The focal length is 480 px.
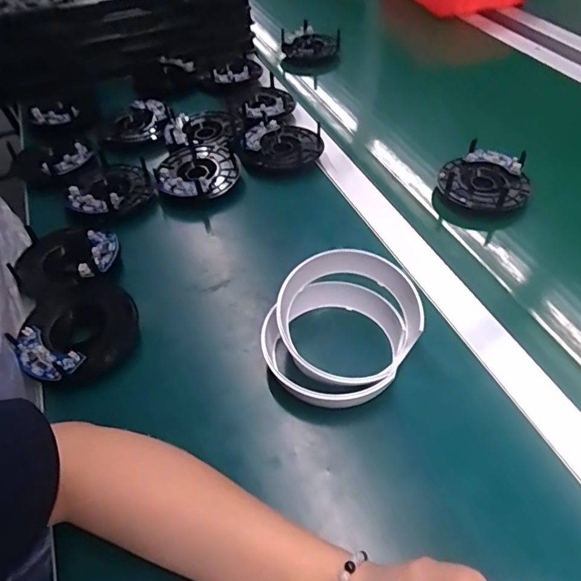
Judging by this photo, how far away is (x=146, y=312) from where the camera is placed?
1.477ft

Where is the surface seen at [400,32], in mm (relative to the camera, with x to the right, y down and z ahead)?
(249, -584, 1090)

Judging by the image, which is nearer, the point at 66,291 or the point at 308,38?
the point at 66,291

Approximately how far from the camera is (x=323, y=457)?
1.181 ft

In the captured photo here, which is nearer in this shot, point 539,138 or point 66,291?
point 66,291

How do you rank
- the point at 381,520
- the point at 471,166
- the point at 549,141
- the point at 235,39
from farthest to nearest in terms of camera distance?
the point at 549,141 > the point at 235,39 > the point at 471,166 > the point at 381,520

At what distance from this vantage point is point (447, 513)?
12.71 inches

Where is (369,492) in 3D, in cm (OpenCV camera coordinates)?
(5.6, 14.3, 34.1)

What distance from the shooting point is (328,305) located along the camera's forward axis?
17.60 inches

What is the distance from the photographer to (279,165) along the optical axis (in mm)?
589

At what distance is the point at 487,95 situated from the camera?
1.04m

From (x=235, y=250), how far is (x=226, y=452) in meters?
0.23

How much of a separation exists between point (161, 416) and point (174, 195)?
0.27 meters

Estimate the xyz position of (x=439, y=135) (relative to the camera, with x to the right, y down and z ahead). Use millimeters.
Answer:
(351, -364, 1131)

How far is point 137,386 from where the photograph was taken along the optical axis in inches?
15.19

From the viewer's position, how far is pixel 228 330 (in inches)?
17.23

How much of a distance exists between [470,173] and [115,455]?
0.47 m

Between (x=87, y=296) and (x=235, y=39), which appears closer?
(x=87, y=296)

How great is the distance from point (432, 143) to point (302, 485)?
1.02 m

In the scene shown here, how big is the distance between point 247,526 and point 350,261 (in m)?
0.23

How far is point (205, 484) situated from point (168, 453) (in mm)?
34

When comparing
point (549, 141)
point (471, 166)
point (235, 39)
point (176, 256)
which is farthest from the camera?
point (549, 141)

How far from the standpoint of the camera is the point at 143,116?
2.218ft
